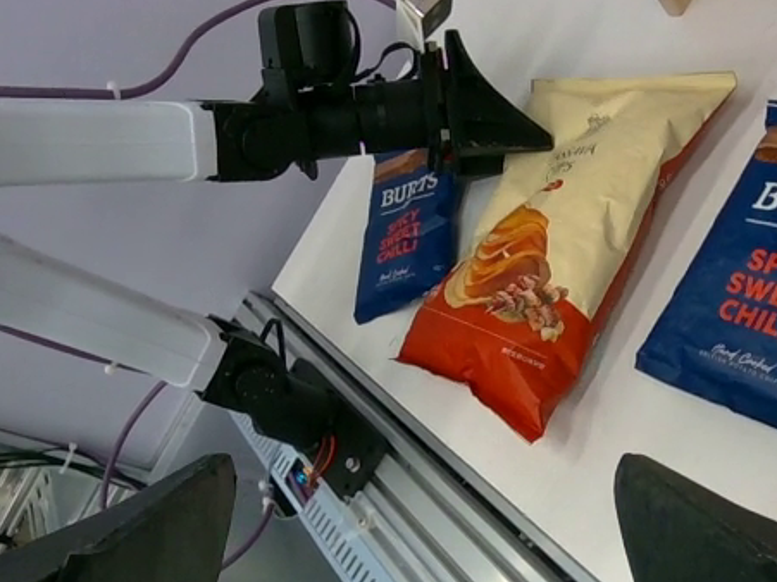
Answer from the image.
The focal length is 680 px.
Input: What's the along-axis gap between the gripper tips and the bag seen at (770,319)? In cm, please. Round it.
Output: about 19 centimetres
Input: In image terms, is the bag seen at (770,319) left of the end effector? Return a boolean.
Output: false
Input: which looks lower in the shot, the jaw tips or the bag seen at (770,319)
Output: the jaw tips
